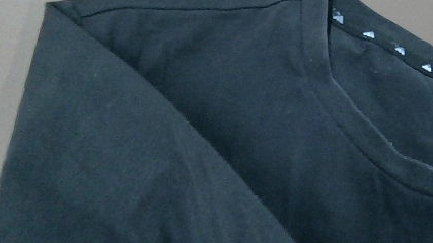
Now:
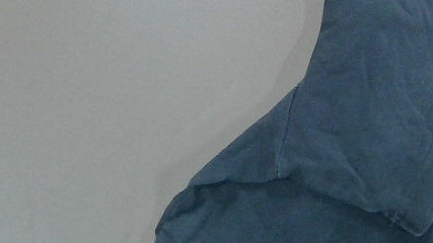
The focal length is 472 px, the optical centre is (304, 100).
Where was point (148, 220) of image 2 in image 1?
out of view
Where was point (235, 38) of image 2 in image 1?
out of view
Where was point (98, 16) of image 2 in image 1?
out of view
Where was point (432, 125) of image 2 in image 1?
out of view
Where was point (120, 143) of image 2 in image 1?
out of view
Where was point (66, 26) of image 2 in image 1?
out of view
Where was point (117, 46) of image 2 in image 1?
out of view
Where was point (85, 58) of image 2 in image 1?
out of view
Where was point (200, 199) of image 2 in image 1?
out of view
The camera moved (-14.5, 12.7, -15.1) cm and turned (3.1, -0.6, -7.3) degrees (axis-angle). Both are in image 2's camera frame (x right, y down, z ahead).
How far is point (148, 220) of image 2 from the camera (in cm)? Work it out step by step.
Same point in image 1: out of view, so can't triangulate
Estimated depth: about 25.3 cm
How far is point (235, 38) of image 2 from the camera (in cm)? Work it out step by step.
Same point in image 1: out of view, so can't triangulate
Estimated depth: about 30.9 cm
